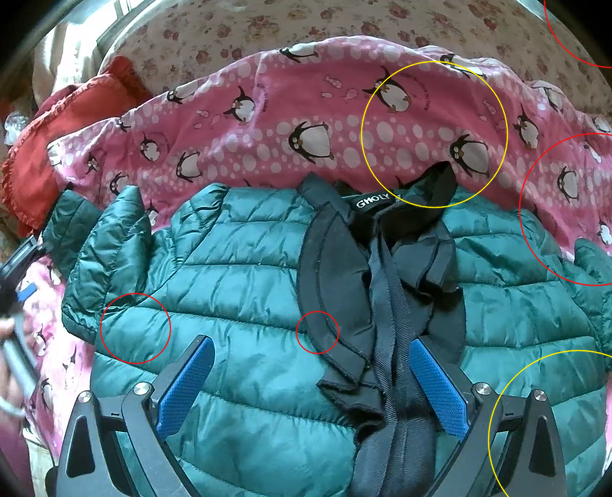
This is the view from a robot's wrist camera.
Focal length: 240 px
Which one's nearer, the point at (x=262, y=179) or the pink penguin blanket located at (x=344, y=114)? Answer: The pink penguin blanket located at (x=344, y=114).
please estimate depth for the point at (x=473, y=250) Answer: 16cm.
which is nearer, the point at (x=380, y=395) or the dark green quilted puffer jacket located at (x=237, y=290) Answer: The point at (x=380, y=395).
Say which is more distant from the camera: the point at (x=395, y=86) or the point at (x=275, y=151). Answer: The point at (x=275, y=151).
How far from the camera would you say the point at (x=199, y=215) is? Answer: 22cm.
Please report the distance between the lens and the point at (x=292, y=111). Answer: 23cm.
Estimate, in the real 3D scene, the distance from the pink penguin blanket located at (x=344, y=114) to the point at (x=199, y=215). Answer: 20cm.
